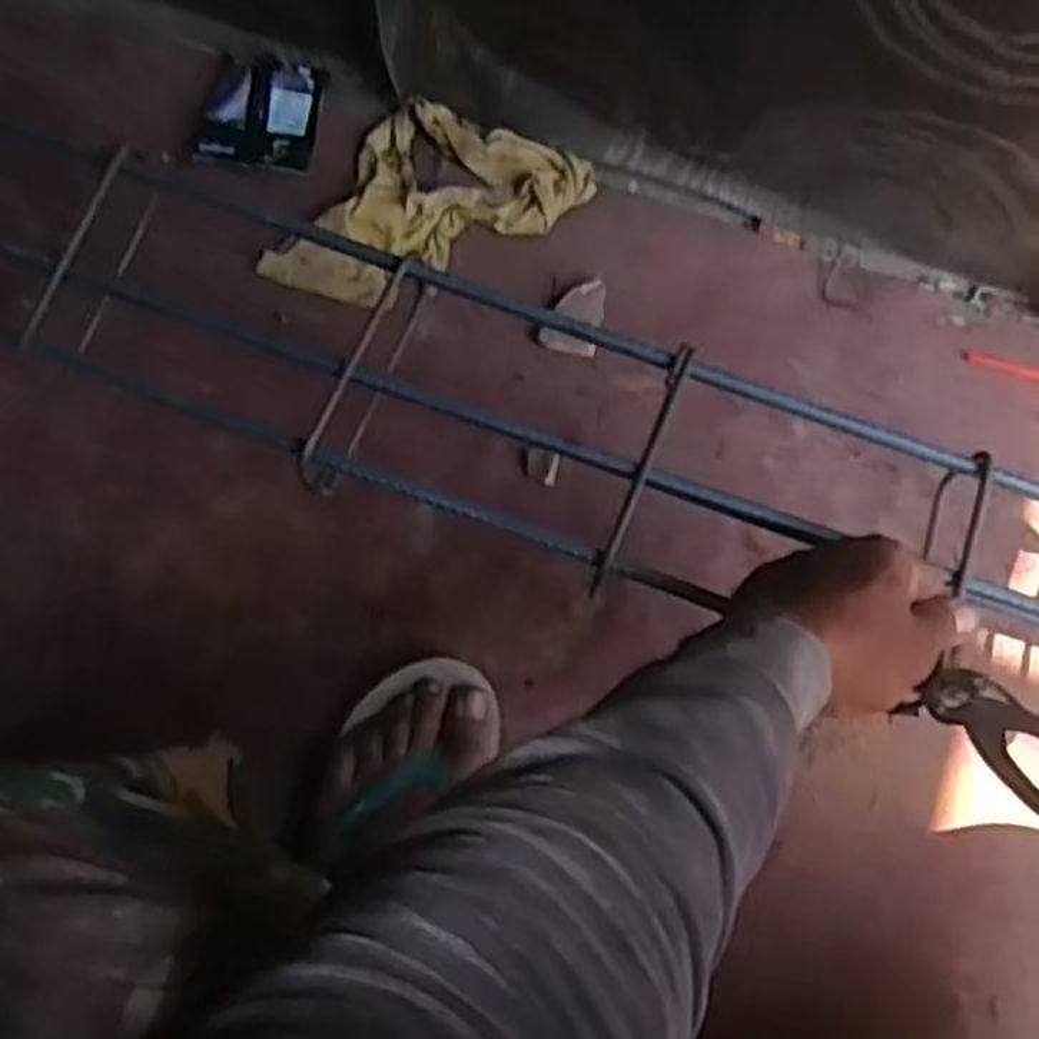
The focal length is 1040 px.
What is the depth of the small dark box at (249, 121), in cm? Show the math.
Edge pixels: (202, 108), (317, 126)
Real size ≈ 9.4 cm
Size in pixels = √((317 - 202)² + (126 - 108)²) = 116 px
Depth = focal length · real size / size in pixels = 1040 · 9.4 / 116 = 84.3 cm
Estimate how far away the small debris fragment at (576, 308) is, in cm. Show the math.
Edge pixels: (590, 278), (590, 358)
Real size ≈ 6.2 cm
Size in pixels = 358 - 278 = 80 px
Depth = focal length · real size / size in pixels = 1040 · 6.2 / 80 = 80.6 cm
